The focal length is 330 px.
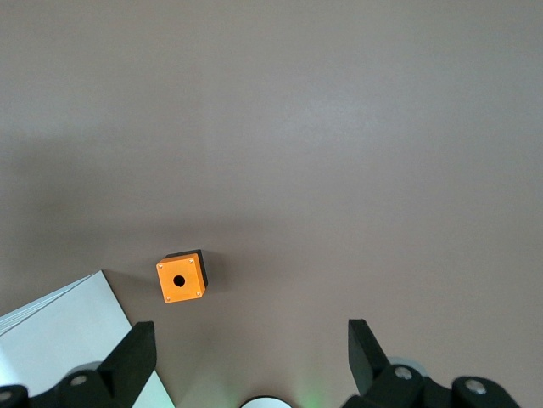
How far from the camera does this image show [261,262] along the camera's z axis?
2.188ft

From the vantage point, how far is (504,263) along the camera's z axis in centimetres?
66.4

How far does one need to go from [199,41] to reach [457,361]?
2.742 feet

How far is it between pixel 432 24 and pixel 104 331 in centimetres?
82.1

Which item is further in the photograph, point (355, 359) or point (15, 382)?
point (15, 382)

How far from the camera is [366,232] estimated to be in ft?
2.15

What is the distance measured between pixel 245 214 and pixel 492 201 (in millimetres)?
491

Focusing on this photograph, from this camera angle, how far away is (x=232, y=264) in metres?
0.67

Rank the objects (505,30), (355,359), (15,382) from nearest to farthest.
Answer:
(355,359), (15,382), (505,30)

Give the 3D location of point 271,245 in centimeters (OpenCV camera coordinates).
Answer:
(-0.3, 8.0, 66.2)

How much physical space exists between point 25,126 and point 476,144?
0.87m

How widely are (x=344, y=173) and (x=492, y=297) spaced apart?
40.6 centimetres

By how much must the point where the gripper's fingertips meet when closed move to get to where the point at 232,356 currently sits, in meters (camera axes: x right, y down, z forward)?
(-0.076, 0.263, 0.534)

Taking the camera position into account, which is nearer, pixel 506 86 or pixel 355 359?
pixel 355 359

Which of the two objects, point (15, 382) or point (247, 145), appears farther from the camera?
point (247, 145)

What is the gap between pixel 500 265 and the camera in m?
0.67

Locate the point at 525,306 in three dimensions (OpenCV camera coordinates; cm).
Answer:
(52.5, 21.0, 67.8)

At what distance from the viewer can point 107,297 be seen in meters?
0.64

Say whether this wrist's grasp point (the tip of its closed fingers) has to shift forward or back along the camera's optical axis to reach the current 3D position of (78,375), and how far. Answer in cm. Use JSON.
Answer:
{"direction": "back", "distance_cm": 5.9}

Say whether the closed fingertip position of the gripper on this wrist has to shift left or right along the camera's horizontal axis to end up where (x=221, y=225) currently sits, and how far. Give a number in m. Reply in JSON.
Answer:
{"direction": "left", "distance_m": 0.094}

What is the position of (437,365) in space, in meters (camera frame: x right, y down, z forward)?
(0.352, 0.342, 0.698)

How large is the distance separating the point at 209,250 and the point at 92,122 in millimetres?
334

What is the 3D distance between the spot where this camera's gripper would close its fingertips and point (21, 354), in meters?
0.43

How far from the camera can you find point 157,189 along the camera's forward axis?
2.118 ft

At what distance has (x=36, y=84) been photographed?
616 mm

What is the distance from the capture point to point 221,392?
711mm

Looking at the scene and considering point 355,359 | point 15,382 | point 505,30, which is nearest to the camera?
point 355,359
